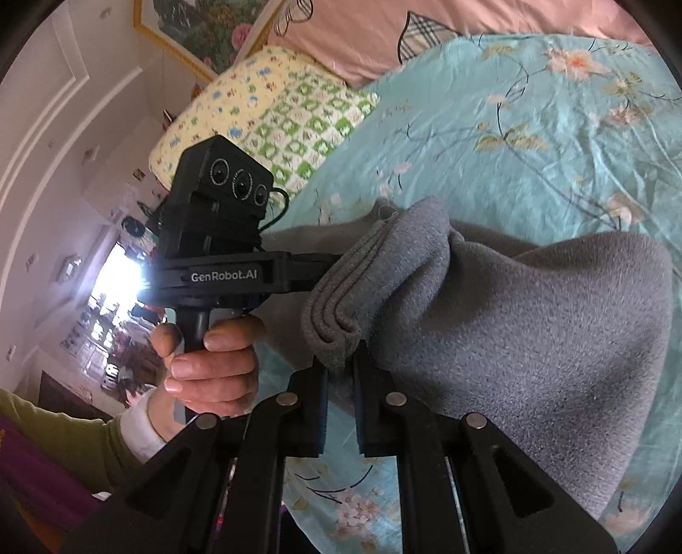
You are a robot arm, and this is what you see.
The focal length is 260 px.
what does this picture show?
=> a black gripper is pinching a piece of grey clothing that's lying on a bed, with a hand holding another black device beside it.
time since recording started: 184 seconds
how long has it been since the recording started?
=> it's been 184 seconds since the recording started.
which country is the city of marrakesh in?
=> morocco
Straight-line distance, the spot at pixel (559,208) to the yellow-green patterned pillow located at (264,128)? Reply in plain English.
=> Around 57.6 cm, point to point.
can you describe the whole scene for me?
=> a grey garment lies on a teal floral bedsheet, with black gripper jaws closing on part of it. on the left, a hand holds a black device marked genrobot.ai that's also at the fabric. patterned pillows are at the far side of the bed, and a bright window and some clutter show in the background.
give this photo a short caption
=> gripper holding grey fabric on a bed
